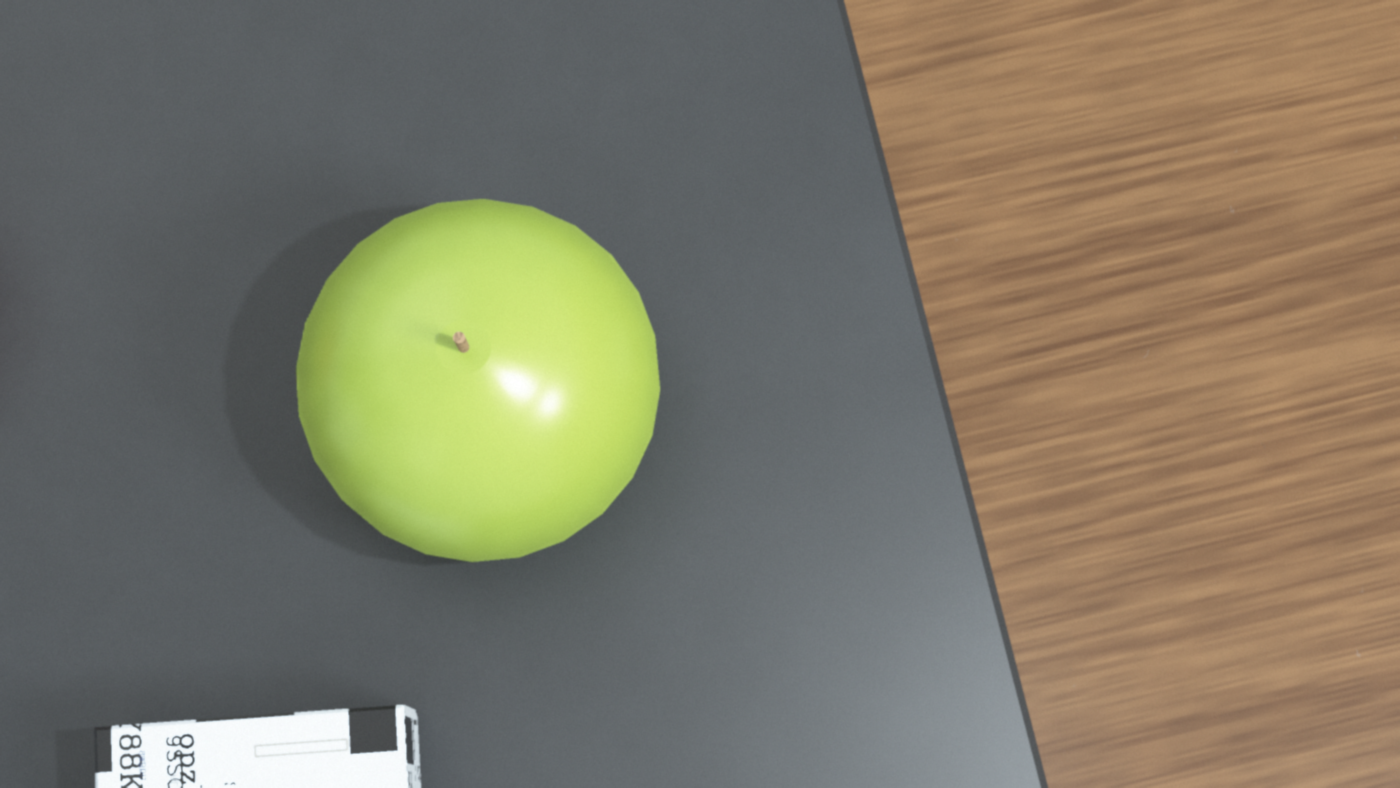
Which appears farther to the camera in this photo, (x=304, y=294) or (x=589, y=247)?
(x=304, y=294)

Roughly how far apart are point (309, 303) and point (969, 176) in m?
0.898

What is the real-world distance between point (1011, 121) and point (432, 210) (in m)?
0.955

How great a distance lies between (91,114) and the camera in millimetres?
602

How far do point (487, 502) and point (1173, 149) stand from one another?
39.32 inches

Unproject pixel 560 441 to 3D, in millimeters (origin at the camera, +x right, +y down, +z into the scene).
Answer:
(-29, 10, 520)

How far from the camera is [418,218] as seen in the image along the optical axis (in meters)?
0.537

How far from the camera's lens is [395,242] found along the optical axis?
531 mm

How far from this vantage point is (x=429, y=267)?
52.2cm

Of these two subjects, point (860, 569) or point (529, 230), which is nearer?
point (529, 230)

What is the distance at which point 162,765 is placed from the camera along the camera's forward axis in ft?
1.793

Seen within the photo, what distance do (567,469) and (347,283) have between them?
0.063 meters

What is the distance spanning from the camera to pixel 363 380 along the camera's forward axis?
519 mm

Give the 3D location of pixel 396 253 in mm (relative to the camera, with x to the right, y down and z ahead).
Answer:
(-65, -30, 527)

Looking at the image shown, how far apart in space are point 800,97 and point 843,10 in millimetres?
25

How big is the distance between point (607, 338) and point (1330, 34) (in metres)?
1.037

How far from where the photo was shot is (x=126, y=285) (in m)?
0.594

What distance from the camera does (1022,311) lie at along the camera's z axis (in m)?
1.434

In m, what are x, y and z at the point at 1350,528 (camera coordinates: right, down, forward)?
(0.373, 0.077, 1.412)

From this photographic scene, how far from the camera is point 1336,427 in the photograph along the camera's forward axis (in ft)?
4.666
